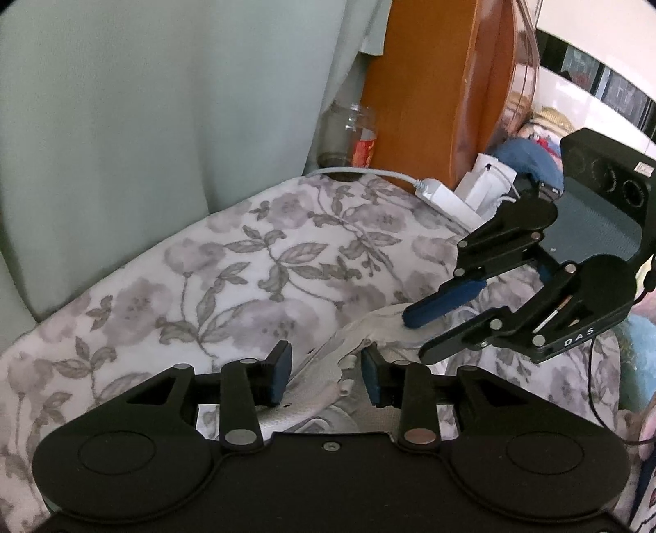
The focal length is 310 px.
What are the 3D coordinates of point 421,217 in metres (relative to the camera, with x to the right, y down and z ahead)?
(0.124, -0.078, 0.411)

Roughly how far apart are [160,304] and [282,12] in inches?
11.71

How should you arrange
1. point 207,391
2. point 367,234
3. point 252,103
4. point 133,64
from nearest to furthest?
1. point 207,391
2. point 133,64
3. point 252,103
4. point 367,234

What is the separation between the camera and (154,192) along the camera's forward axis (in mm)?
249

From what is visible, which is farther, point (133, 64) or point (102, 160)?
point (102, 160)

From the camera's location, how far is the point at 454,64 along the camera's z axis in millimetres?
313

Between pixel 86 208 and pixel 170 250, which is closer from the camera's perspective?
pixel 86 208

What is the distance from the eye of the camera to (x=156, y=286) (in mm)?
254

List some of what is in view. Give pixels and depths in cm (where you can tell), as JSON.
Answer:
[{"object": "floral bedspread", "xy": [246, 267], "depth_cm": 29.2}, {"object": "wooden board", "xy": [431, 94], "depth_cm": 35.8}, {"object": "white shoe", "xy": [299, 410]}, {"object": "glass jar", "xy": [349, 135]}, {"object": "white power strip", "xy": [447, 197], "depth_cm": 37.6}]

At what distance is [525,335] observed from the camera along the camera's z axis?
0.14 meters

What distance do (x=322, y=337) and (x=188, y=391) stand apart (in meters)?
0.17

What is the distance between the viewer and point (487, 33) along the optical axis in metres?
0.30

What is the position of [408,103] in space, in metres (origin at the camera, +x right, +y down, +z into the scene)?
(0.110, -0.246, 0.385)

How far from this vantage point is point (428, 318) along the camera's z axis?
0.18 metres

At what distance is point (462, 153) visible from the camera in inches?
16.43

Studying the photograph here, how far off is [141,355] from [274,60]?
29.9 centimetres

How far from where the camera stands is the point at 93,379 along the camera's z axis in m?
0.18

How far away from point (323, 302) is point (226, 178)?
19.2 centimetres
